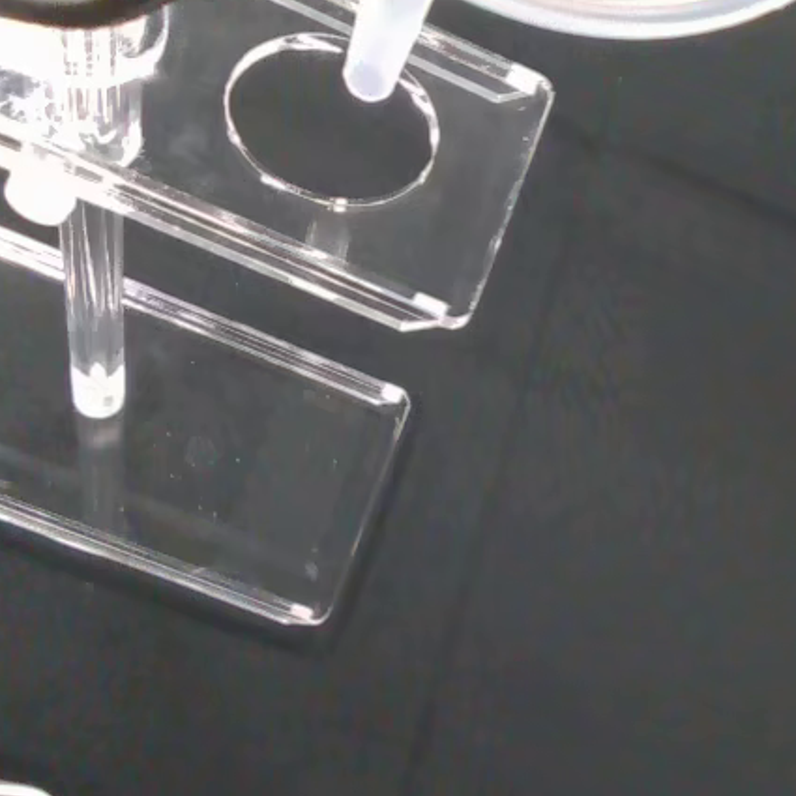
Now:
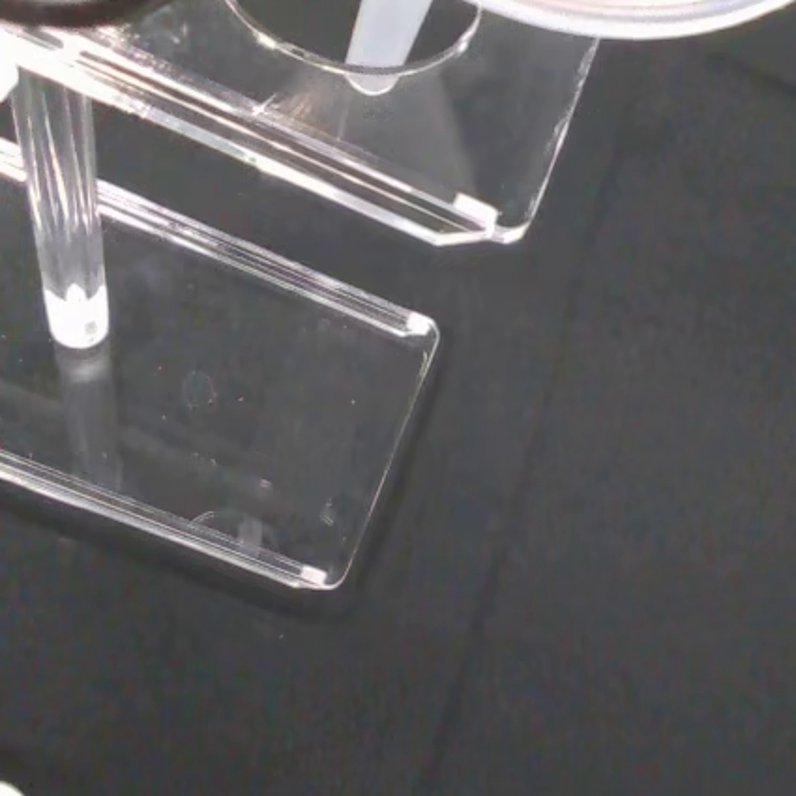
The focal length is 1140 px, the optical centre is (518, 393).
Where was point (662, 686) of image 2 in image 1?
[607, 708]
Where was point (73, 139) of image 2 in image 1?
[107, 247]
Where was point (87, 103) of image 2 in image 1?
[120, 220]
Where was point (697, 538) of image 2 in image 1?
[638, 578]
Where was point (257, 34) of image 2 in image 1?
[263, 174]
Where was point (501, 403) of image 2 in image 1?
[464, 462]
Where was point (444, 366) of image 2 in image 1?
[415, 430]
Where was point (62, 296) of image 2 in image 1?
[87, 374]
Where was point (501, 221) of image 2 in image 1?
[449, 313]
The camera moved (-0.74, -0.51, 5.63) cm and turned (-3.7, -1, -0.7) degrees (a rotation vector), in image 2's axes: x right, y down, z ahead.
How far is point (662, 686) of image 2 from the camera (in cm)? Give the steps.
Match in image 1: (607, 708)
Lens distortion: small
Without the rotation = (607, 708) rotated by (3.7, 1, 0.7) degrees = (622, 632)
Disparity in y = 632 − 686 = -54 px
Pixels from centre = 632 − 393 = 239 px
Depth = (focal length × move down − pixels from centre × move ahead) ÷ disparity = (1140 × (-0.51) − 239 × 5.63) ÷ (-54) = (-581.4 − 1345.57) ÷ (-54) = -1926.97 ÷ (-54) = 35.7 cm
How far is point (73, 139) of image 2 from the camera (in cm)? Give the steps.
Match in image 1: (107, 247)
Lens distortion: small
Without the rotation = (107, 247) rotated by (3.7, 1, 0.7) degrees = (127, 168)
Disparity in x = 127 − 73 = 54 px
Pixels from centre = 127 − 518 = -391 px
Depth = (focal length × move right − pixels from centre × move ahead) ÷ disparity = (1140 × (-0.74) − (-391) × 5.63) ÷ 54 = (-843.6 − (-2201.33)) ÷ 54 = 1357.73 ÷ 54 = 25.1 cm
